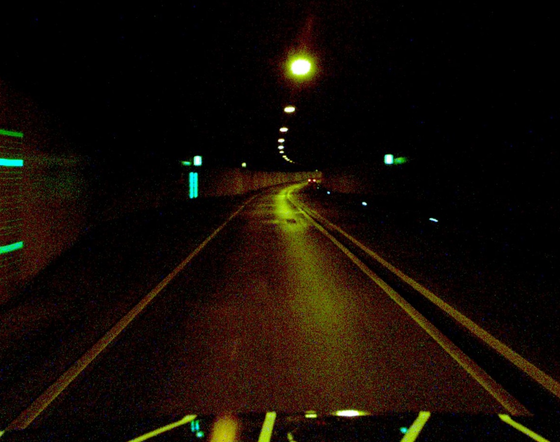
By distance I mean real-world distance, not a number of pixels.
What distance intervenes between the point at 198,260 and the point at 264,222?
7912 millimetres

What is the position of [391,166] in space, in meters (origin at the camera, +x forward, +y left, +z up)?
(34.19, -8.50, 4.16)

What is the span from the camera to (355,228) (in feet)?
47.4

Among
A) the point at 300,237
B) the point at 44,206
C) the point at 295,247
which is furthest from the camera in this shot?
the point at 300,237

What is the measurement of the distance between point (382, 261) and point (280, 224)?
766 centimetres

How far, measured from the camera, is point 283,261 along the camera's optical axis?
9244mm

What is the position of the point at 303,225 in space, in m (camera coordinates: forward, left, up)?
(15.69, -0.85, -0.11)

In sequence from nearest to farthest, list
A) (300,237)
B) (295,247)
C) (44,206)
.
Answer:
(44,206) < (295,247) < (300,237)

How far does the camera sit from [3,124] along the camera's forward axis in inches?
205

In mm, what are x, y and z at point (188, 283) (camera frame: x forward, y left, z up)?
(7557, 1494, -1012)

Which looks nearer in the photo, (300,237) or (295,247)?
(295,247)

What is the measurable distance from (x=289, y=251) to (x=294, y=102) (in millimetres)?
10103

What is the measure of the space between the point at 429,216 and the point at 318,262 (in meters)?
10.4

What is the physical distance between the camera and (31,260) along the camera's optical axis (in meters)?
6.44

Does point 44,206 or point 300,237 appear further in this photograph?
point 300,237

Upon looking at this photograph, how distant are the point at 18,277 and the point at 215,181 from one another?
32.1 m

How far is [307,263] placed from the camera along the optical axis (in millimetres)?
8931

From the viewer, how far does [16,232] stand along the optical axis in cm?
578

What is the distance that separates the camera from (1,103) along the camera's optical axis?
5.03 meters

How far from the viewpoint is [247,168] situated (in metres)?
50.1

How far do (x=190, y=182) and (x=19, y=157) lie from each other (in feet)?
81.6

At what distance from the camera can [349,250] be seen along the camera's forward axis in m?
10.4
